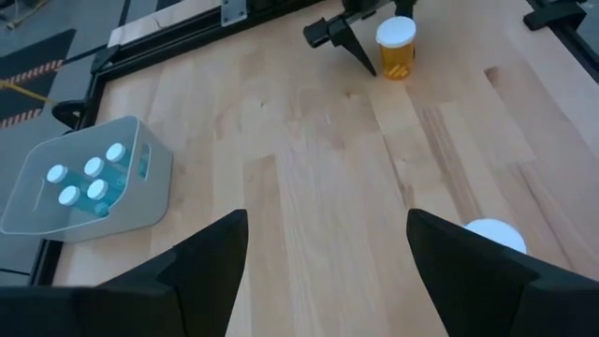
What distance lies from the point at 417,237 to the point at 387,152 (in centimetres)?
27.4

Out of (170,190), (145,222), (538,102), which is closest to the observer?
(538,102)

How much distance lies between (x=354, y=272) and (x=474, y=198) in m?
0.145

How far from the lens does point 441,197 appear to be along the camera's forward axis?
31.9 centimetres

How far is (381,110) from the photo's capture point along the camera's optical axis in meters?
0.390

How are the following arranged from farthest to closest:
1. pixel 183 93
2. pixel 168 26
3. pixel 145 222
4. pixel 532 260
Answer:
pixel 168 26
pixel 183 93
pixel 145 222
pixel 532 260

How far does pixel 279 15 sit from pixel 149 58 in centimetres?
26.6

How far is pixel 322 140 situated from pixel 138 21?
1.881 feet

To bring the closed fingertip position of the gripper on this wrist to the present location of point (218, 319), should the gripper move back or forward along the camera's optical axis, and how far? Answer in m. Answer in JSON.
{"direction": "back", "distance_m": 0.029}

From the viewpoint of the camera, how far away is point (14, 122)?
2258 mm

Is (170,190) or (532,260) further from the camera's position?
(170,190)

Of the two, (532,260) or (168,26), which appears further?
(168,26)

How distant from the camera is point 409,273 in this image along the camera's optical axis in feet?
0.971

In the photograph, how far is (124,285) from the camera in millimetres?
57

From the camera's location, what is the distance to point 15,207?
403mm

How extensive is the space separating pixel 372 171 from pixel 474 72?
183 mm

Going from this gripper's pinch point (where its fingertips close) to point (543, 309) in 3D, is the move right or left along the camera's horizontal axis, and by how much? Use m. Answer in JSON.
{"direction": "right", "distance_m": 0.033}

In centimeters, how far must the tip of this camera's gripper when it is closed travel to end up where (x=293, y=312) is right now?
23.9

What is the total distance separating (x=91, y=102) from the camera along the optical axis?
1.856 feet

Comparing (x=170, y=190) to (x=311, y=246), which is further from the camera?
(x=170, y=190)

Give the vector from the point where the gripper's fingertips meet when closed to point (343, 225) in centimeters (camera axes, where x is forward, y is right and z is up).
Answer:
(22.8, 3.6, -4.0)

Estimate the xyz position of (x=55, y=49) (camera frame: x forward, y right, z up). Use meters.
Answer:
(2.619, -2.154, 1.071)

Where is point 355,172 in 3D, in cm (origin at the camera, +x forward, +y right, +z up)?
(36.2, 6.3, -0.1)

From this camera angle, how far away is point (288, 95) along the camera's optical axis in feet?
1.471

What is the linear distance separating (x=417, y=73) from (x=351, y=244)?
0.797 ft

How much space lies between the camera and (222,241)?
81mm

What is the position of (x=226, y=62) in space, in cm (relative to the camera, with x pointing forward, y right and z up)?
(52.6, -13.1, 19.1)
